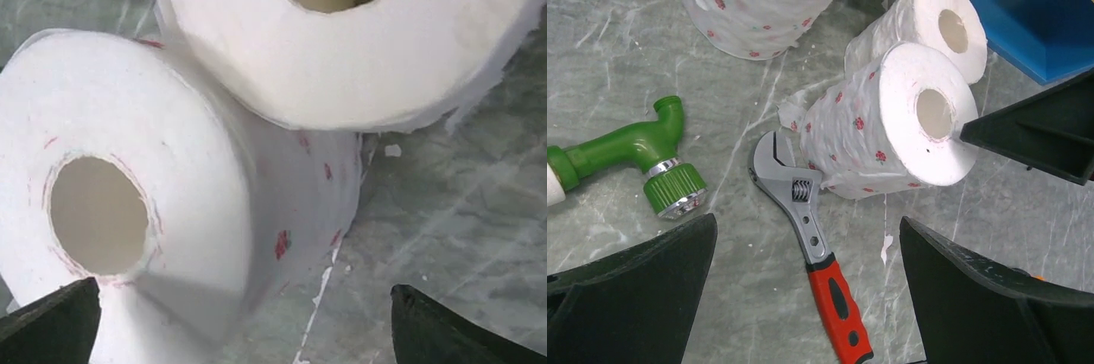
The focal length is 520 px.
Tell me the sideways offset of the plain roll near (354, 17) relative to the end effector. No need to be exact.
1 inch to the right.
